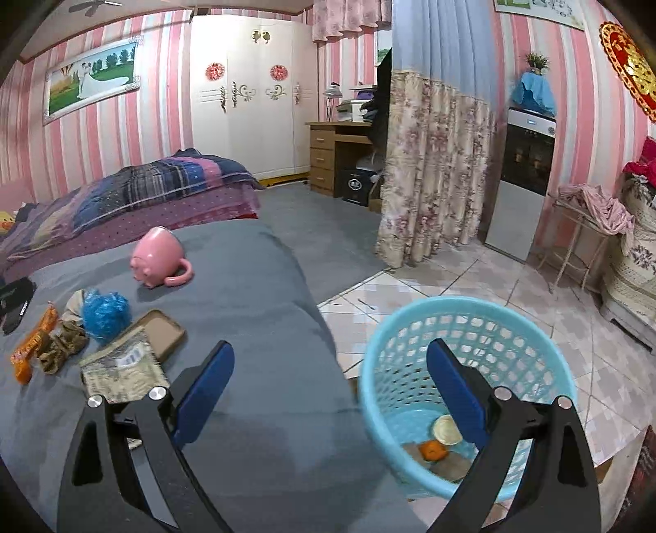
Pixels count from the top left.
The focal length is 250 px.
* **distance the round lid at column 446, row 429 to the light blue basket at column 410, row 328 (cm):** 22.7
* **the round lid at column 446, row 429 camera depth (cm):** 33.2
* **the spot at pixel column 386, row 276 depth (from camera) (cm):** 123.1
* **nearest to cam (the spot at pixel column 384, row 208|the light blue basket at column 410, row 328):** light blue basket at column 410, row 328
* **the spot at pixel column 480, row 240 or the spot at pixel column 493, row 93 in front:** spot at pixel column 493, row 93
